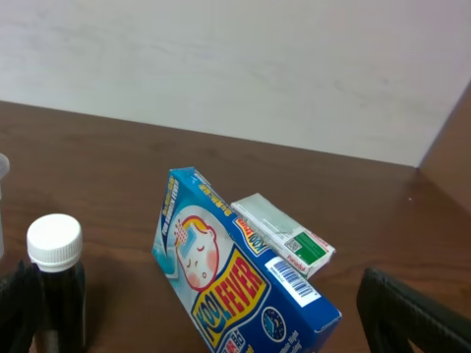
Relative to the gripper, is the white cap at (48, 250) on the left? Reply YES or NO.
YES.

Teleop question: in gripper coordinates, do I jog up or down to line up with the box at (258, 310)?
Down.

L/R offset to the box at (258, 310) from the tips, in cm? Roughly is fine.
4 cm right.

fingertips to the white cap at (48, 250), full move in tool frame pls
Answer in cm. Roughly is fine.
8 cm left / 3 cm down / 6 cm forward.

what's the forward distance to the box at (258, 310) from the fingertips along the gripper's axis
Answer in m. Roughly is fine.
0.08 m.

